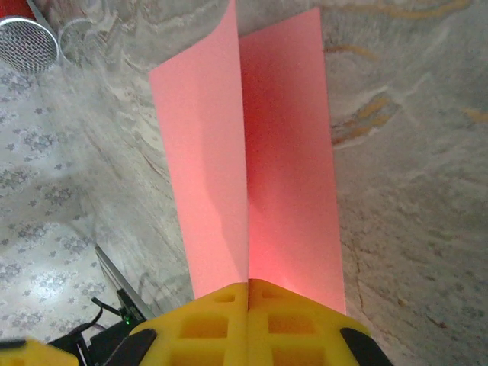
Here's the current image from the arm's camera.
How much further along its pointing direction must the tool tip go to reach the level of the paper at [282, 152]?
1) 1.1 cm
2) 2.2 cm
1
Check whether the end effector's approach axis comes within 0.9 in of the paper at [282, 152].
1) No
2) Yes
1
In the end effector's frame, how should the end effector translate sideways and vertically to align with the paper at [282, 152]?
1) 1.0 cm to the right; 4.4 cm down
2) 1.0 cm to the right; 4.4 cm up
2
